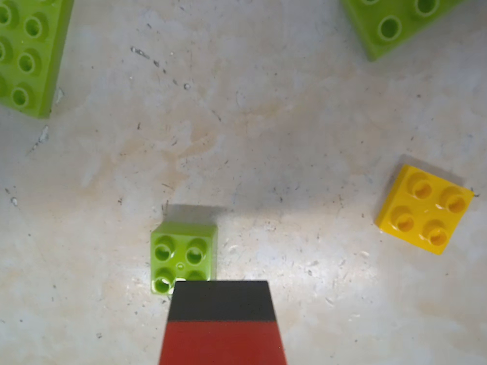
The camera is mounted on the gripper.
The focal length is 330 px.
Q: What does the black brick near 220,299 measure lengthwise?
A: 29 mm.
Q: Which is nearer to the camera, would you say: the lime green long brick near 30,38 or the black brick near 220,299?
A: The black brick.
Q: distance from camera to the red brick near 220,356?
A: 77 mm.
